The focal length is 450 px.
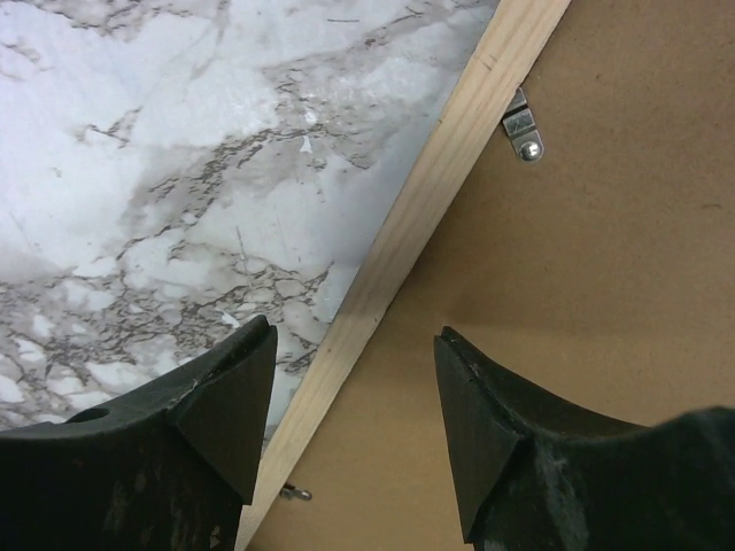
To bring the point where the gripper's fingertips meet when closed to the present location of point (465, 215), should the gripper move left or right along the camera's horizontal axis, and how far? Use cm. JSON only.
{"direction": "right", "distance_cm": 3.6}

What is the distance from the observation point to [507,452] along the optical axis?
6.9 cm

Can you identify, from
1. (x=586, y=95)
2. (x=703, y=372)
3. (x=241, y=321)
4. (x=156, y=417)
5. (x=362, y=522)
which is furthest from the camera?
(x=362, y=522)

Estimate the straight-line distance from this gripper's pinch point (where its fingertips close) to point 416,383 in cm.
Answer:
4.7

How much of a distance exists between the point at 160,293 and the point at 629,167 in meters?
0.188

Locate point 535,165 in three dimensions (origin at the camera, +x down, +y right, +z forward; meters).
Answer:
(-0.034, 0.050, 0.135)

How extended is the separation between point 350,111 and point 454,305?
75mm

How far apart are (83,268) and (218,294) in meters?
0.069

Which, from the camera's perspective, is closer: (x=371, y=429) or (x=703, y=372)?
(x=703, y=372)

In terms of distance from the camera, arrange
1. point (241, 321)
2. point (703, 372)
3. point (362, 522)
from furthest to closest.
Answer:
point (362, 522), point (241, 321), point (703, 372)

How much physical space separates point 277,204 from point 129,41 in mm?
74

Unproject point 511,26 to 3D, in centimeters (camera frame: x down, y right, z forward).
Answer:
(-6.5, 3.6, 11.5)

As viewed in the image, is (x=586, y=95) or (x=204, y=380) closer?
(x=204, y=380)

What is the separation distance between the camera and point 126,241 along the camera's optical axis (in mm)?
192

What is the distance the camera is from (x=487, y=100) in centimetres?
12.4

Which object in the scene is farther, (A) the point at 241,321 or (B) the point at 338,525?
(B) the point at 338,525

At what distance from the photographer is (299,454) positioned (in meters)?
0.203

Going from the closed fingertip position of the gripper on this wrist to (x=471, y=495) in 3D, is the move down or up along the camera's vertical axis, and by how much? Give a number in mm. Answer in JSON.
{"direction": "down", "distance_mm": 26}

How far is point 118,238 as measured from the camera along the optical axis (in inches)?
7.56

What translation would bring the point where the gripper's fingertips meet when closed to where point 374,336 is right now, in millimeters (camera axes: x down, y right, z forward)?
(3, 7, 26)

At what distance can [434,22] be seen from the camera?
0.130 metres

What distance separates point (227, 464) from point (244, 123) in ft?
0.367

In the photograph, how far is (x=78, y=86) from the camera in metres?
0.165

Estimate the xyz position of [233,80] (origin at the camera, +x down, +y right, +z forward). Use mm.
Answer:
(-67, -46, 151)

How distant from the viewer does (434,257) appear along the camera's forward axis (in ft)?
0.507

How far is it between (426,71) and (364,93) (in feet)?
0.067

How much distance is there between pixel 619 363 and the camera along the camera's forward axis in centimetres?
15.8
